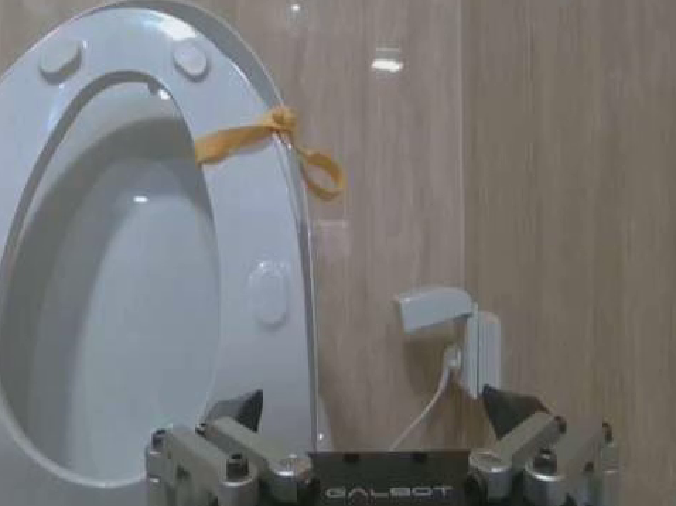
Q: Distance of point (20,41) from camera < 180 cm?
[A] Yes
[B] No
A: [A]
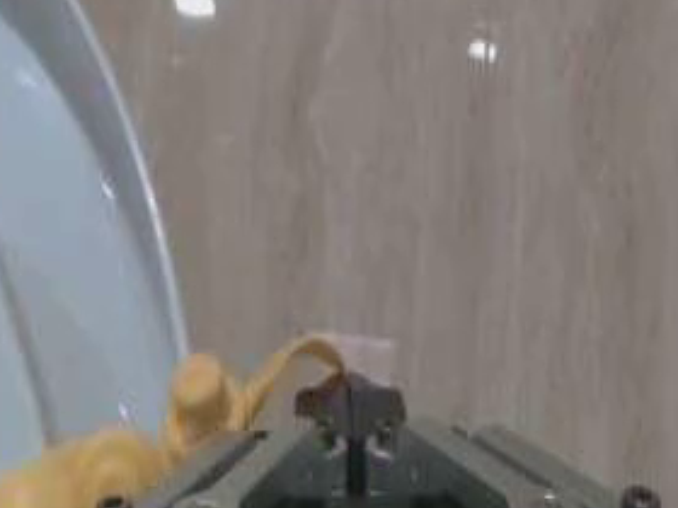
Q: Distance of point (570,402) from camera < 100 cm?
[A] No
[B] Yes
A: [B]
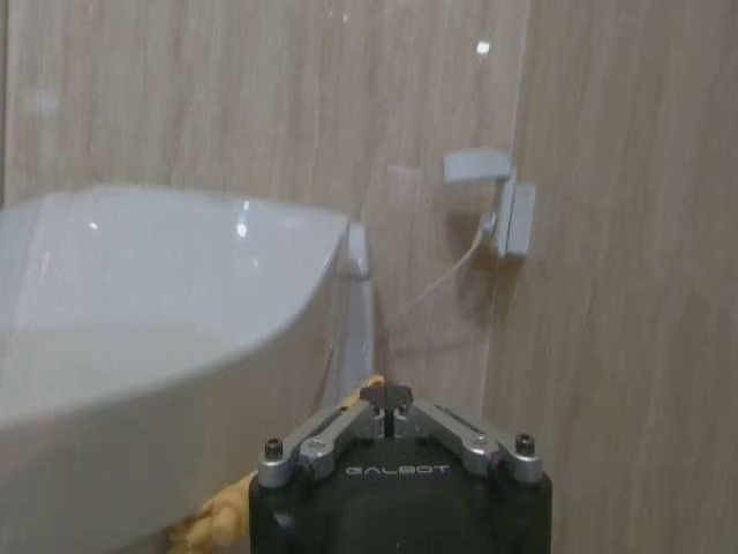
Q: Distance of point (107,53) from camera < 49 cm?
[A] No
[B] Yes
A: [A]
